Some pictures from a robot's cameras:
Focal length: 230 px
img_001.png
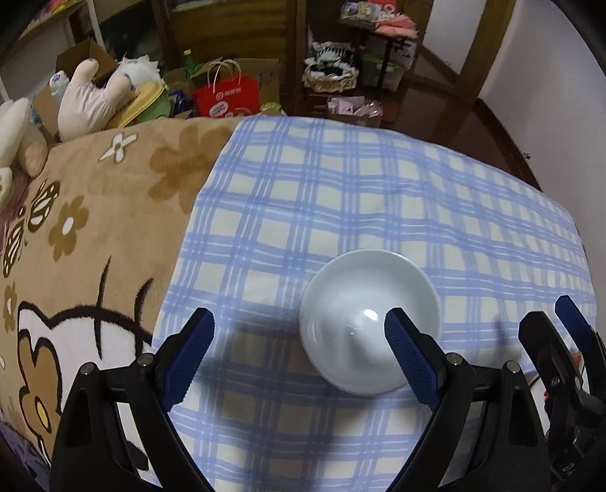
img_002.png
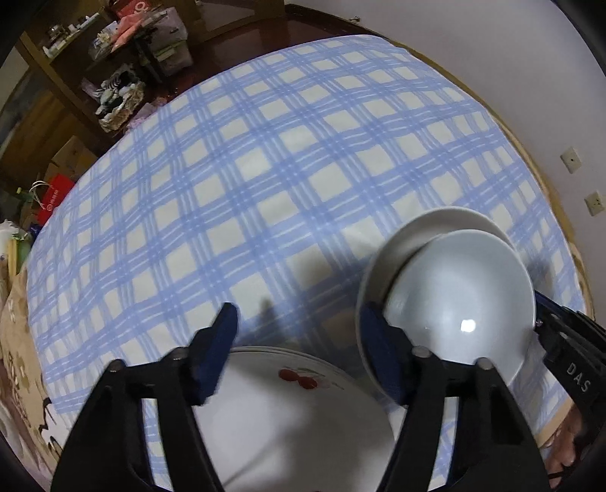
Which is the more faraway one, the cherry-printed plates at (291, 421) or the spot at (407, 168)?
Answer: the spot at (407, 168)
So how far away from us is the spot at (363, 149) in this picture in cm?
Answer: approximately 20.1 cm
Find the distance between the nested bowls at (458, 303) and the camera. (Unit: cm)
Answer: approximately 12.3 cm
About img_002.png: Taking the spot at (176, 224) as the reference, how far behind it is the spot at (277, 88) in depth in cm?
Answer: approximately 3.4 cm
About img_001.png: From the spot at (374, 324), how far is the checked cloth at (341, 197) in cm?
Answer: approximately 14.1 cm
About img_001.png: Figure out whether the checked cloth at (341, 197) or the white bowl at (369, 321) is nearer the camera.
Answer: the white bowl
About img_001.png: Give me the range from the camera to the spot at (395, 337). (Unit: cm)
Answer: approximately 9.7 cm
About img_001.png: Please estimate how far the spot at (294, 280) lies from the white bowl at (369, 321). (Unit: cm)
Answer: approximately 8.0 cm
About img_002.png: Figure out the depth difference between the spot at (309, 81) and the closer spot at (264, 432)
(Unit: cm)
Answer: approximately 9.1 cm
